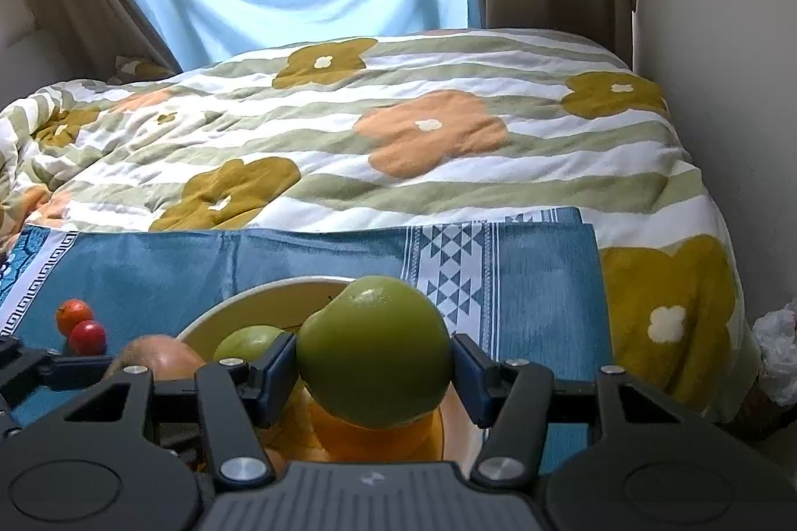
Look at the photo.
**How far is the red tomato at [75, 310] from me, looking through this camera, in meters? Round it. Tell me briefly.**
The depth of the red tomato at [75, 310] is 0.31 meters.

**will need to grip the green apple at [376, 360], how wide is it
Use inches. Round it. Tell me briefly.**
The span of the green apple at [376, 360] from edge to edge is 2 inches.

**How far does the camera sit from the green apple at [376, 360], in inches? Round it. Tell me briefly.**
From the viewpoint of this photo, the green apple at [376, 360] is 5 inches away.

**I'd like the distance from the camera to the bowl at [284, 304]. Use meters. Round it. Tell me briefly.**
From the viewpoint of this photo, the bowl at [284, 304] is 0.28 meters away.

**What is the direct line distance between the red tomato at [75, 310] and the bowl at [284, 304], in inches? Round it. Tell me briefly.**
The distance from the red tomato at [75, 310] to the bowl at [284, 304] is 8 inches.

